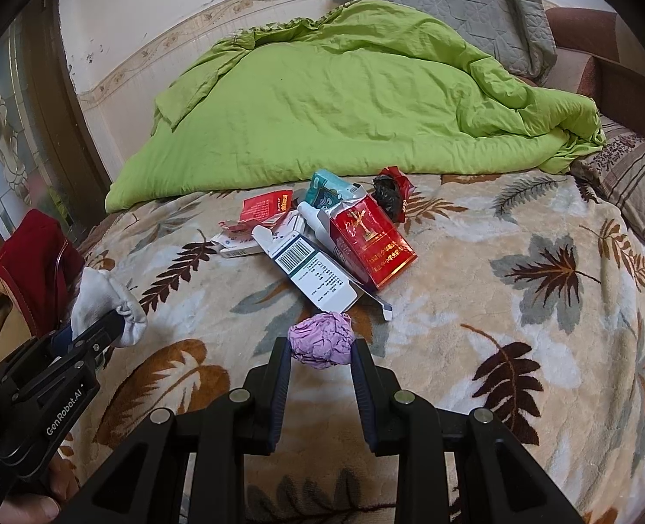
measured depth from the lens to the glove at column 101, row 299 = 133 mm
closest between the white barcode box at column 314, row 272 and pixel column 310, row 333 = pixel column 310, row 333
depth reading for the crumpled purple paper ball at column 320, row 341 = 116 mm
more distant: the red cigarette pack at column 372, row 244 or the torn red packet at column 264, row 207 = the torn red packet
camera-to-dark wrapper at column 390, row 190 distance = 287 mm
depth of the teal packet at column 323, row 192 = 282 mm
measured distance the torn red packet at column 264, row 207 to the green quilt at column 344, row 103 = 305 mm
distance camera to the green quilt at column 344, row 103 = 459 mm
